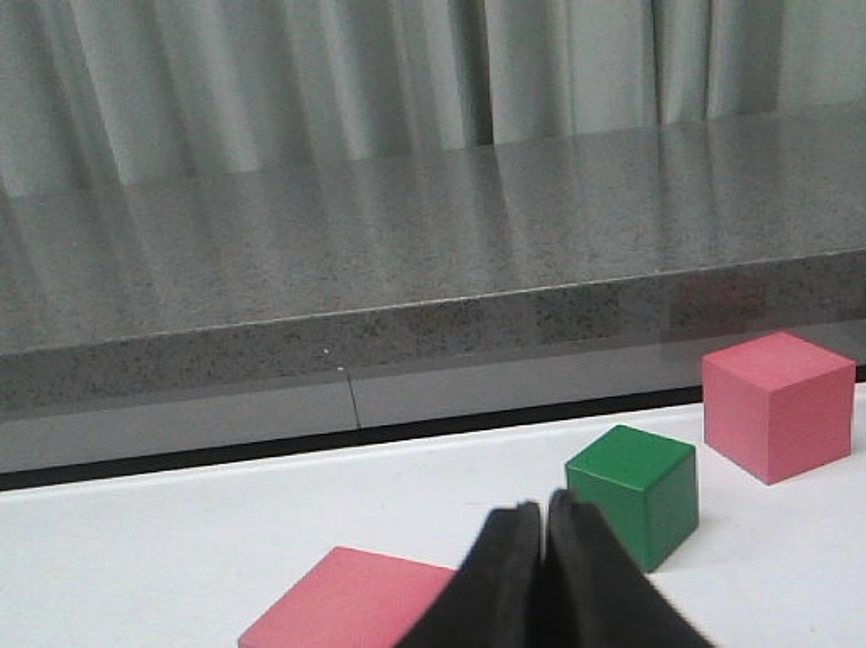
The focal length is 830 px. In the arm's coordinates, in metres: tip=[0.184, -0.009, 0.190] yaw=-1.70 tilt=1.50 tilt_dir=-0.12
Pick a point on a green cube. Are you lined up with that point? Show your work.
Green cube: pixel (638, 476)
Spot straight below the gripper: below the image
Gap right in the image ≈ 0.035 m
Gap up in the image ≈ 0.249 m
Image right, in the arm's axes = (cos(yaw), sin(yaw)) = (cos(-1.70), sin(-1.70)) = (-0.129, -0.992)
Image up, in the arm's axes = (-sin(yaw), cos(yaw)) = (0.992, -0.129)
Move = gap right × image right + gap up × image up = 0.035 × (-0.129, -0.992) + 0.249 × (0.992, -0.129) = (0.242, -0.067) m
New position = tip + move = (0.184, -0.009) + (0.242, -0.067) = (0.426, -0.076) m
Distance to move = √(0.242² + (-0.067)²) = 0.251 m
Lined up (within 0.02 m)? 0.251 ≥ 0.02, so no
